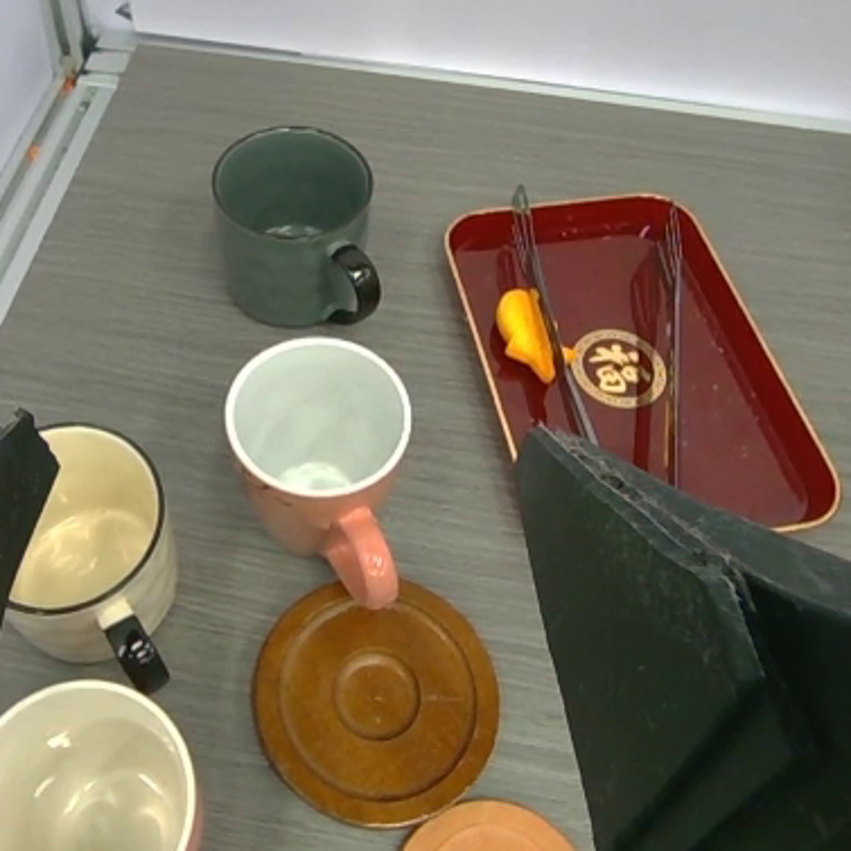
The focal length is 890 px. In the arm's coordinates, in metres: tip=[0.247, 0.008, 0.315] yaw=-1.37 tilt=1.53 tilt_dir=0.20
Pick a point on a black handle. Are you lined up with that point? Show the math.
Black handle: pixel (138, 655)
Going straight down, the gripper lands at: (286, 800)
Gap right in the image: about -0.059 m
Gap up in the image: about 0.041 m
Image right, in the arm's axes = (cos(yaw), sin(yaw)) = (cos(-1.37), sin(-1.37)) = (0.199, -0.980)
Image up, in the arm's axes = (-sin(yaw), cos(yaw)) = (0.980, 0.199)
Move = gap right * image right + gap up * image up = -0.059 * (0.199, -0.980) + 0.041 * (0.980, 0.199) = (0.028, 0.066) m
Goal = tip + move = (0.247, 0.008) + (0.028, 0.066) = (0.275, 0.074) m
Length of the move = sqrt(0.028^2 + 0.066^2) = 0.072 m
Lined up (within 0.02 m)? 0.072 >= 0.02, so no
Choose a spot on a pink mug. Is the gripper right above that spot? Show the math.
Pink mug: pixel (319, 409)
Going straight down, the gripper lands at: (286, 800)
Gap right in the image: about 0.016 m
Gap up in the image: about 0.165 m
Image right, in the arm's axes = (cos(yaw), sin(yaw)) = (cos(-1.37), sin(-1.37)) = (0.199, -0.980)
Image up, in the arm's axes = (-sin(yaw), cos(yaw)) = (0.980, 0.199)
Move = gap right * image right + gap up * image up = 0.016 * (0.199, -0.980) + 0.165 * (0.980, 0.199) = (0.165, 0.017) m
Goal = tip + move = (0.247, 0.008) + (0.165, 0.017) = (0.412, 0.025) m
Length of the move = sqrt(0.165^2 + 0.017^2) = 0.166 m
Lined up (within 0.02 m)? 0.166 >= 0.02, so no
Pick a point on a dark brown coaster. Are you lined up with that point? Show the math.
Dark brown coaster: pixel (378, 703)
Going straight down, the gripper lands at: (286, 800)
Gap right in the image: about 0.041 m
Gap up in the image: about 0.037 m
Image right, in the arm's axes = (cos(yaw), sin(yaw)) = (cos(-1.37), sin(-1.37)) = (0.199, -0.980)
Image up, in the arm's axes = (-sin(yaw), cos(yaw)) = (0.980, 0.199)
Move = gap right * image right + gap up * image up = 0.041 * (0.199, -0.980) + 0.037 * (0.980, 0.199) = (0.044, -0.033) m
Goal = tip + move = (0.247, 0.008) + (0.044, -0.033) = (0.291, -0.025) m
Length of the move = sqrt(0.044^2 + (-0.033)^2) = 0.055 m
Lined up (within 0.02 m)? 0.055 >= 0.02, so no
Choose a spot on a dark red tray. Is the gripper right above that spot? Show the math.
Dark red tray: pixel (755, 459)
Going straight down, the gripper lands at: (286, 800)
Gap right in the image: about 0.257 m
Gap up in the image: about 0.167 m
Image right, in the arm's axes = (cos(yaw), sin(yaw)) = (cos(-1.37), sin(-1.37)) = (0.199, -0.980)
Image up, in the arm's axes = (-sin(yaw), cos(yaw)) = (0.980, 0.199)
Move = gap right * image right + gap up * image up = 0.257 * (0.199, -0.980) + 0.167 * (0.980, 0.199) = (0.215, -0.219) m
Goal = tip + move = (0.247, 0.008) + (0.215, -0.219) = (0.462, -0.211) m
Length of the move = sqrt(0.215^2 + (-0.219)^2) = 0.307 m
Lined up (within 0.02 m)? 0.307 >= 0.02, so no
